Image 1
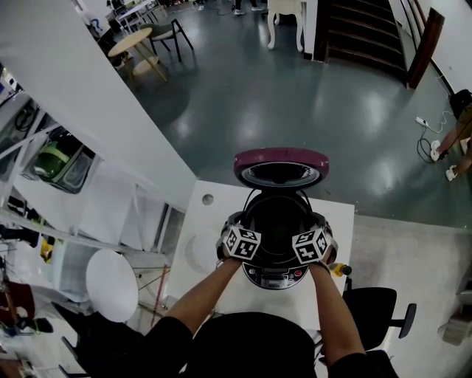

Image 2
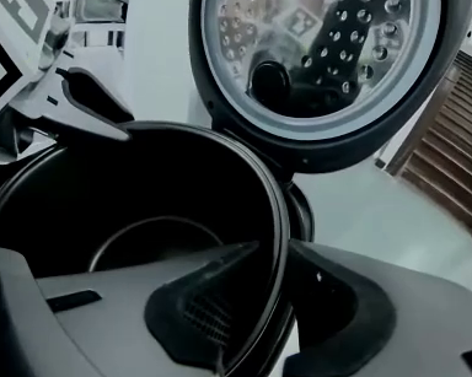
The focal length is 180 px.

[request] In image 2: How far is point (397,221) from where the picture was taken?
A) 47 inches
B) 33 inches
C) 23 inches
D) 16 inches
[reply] A)
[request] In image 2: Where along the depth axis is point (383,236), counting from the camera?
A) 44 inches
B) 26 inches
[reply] A)
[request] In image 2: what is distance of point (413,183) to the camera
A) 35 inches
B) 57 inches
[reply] B)
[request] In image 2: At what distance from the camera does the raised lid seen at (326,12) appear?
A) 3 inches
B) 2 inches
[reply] A)
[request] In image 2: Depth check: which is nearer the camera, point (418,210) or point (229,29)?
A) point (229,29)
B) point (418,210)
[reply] A)
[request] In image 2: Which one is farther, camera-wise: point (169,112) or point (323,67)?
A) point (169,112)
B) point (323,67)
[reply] A)
